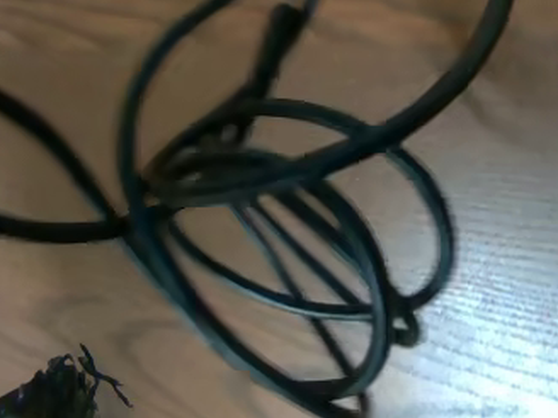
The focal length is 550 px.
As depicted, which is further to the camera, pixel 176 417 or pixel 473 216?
pixel 176 417

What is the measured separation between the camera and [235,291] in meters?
0.36

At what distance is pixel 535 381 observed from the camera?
10.07 inches

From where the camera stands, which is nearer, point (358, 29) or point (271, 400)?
point (358, 29)

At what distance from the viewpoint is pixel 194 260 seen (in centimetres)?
37.2

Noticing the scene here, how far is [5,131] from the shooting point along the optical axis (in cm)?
46.0

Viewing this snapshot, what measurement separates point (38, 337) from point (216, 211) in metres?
0.24

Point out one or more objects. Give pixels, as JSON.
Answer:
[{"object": "coils", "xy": [276, 197]}]

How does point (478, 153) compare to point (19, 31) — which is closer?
point (478, 153)

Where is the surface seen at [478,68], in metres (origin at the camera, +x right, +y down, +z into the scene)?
(0.090, -0.063, 0.240)

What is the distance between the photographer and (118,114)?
0.38m

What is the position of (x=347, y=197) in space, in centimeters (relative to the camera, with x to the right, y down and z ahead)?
(3.8, -0.6, 29.7)

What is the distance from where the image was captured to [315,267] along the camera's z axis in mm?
318

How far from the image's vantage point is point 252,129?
0.33 metres

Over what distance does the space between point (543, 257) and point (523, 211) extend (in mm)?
23

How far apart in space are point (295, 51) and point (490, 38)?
0.11 m

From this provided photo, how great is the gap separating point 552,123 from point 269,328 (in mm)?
205

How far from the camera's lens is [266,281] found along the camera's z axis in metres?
0.34
